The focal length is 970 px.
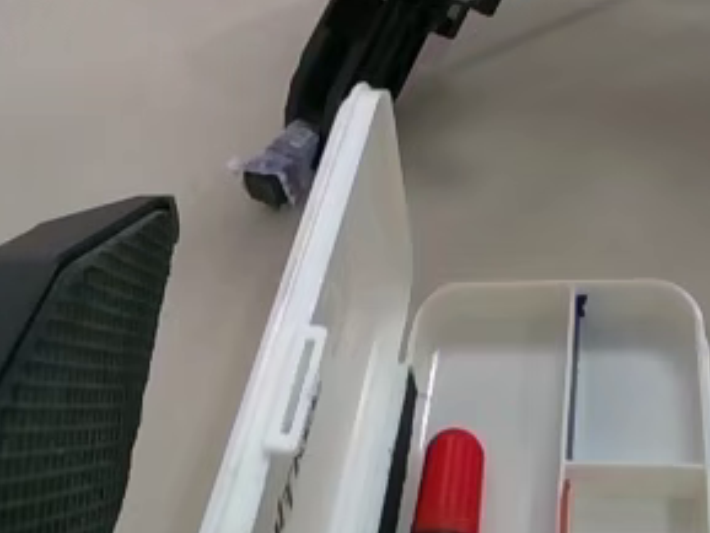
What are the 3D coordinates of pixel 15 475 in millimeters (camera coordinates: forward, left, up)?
(69, 23, -14)

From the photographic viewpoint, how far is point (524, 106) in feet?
1.207

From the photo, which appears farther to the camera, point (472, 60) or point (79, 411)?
point (472, 60)

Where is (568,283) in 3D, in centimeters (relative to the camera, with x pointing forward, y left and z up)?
(29.0, -6.4, -0.5)

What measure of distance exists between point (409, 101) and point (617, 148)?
0.091 metres

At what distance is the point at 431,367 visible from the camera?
0.297m

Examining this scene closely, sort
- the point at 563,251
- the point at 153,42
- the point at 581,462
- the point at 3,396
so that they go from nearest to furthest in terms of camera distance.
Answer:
the point at 3,396, the point at 581,462, the point at 563,251, the point at 153,42

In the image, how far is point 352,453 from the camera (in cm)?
26.3

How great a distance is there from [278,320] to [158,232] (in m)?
0.092

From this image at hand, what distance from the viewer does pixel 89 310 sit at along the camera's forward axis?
8.1 centimetres

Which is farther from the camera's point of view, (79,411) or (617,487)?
(617,487)

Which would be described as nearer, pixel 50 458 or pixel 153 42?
pixel 50 458

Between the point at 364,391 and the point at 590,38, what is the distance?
192mm

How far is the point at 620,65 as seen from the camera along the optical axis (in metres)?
0.369

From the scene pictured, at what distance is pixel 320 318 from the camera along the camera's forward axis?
197mm

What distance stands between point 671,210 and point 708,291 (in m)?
0.037

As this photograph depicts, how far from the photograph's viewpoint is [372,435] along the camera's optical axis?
0.882 ft

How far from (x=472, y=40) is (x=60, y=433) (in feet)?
1.153

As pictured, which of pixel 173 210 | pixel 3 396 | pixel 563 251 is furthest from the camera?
pixel 563 251

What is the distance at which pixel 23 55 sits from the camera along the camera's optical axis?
49.7 centimetres

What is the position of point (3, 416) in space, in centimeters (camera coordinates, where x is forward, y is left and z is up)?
(6.6, 2.3, -1.0)

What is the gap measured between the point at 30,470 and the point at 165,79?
39.4 centimetres

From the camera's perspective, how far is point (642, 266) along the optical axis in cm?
30.6
